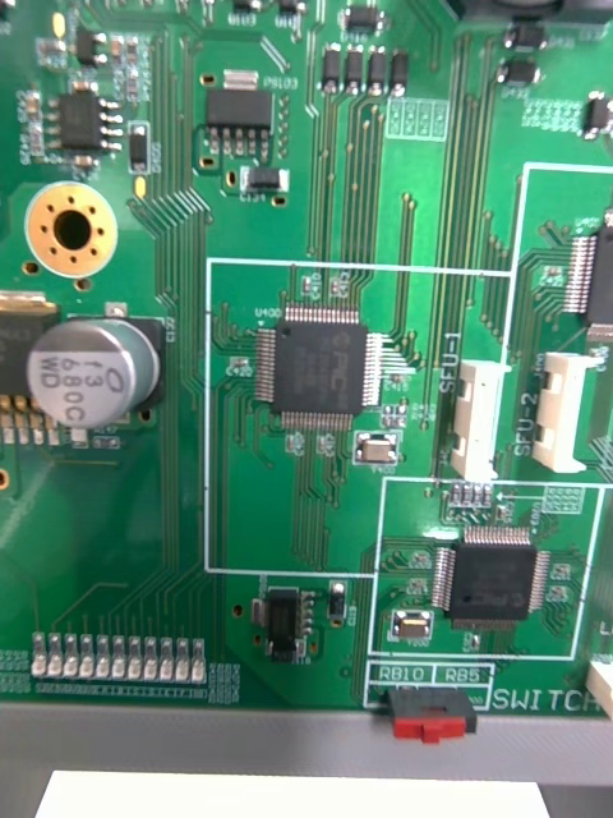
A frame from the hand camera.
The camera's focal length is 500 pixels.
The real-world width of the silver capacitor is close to 13 millimetres.
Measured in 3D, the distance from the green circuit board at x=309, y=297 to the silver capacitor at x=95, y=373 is 23 millimetres.
